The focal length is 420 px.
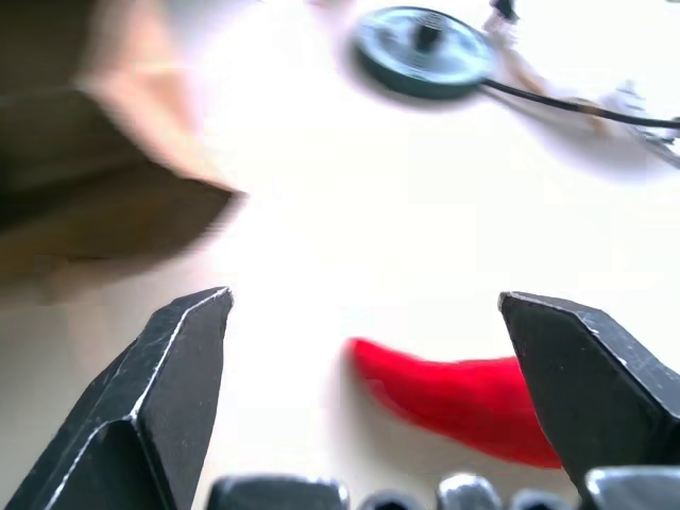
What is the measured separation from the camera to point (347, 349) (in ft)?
0.61

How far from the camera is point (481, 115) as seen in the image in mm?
298

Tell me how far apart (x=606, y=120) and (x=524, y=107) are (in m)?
0.07

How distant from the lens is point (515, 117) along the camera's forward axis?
30.1 centimetres

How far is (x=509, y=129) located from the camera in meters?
0.29

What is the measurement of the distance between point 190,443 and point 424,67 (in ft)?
0.97

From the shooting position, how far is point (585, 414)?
71 millimetres

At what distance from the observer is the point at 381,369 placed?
175 mm

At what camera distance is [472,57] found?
12.40 inches

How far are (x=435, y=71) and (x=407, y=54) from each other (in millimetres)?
24

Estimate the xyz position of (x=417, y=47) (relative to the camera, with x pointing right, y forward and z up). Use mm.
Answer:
(62, 308, 154)

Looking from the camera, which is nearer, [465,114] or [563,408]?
[563,408]

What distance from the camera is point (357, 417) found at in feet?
0.56

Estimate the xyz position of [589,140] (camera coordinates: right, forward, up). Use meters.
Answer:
(0.184, 0.297, 0.083)

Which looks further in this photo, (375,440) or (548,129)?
(548,129)

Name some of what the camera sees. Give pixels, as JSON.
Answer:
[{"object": "red chili toy", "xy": [457, 398]}]

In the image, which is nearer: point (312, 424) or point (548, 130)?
point (312, 424)

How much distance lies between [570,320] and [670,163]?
312 millimetres
